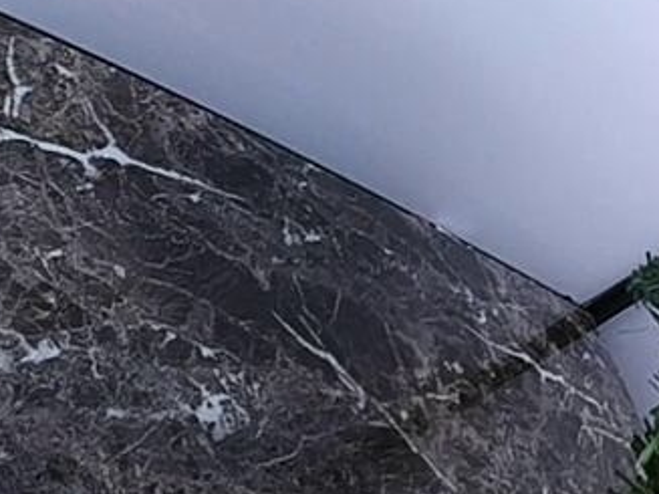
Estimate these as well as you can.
* **the spot at 129,156 distance from lens:** 39.8 cm
* **3D distance between the spot at 162,247 and the spot at 162,327:** 5.4 cm
* **the spot at 162,247 camera range:** 37.2 cm
* **the spot at 188,9 depth (from camera):** 46.1 cm
* **camera-to-spot at 162,327 distance:** 33.6 cm
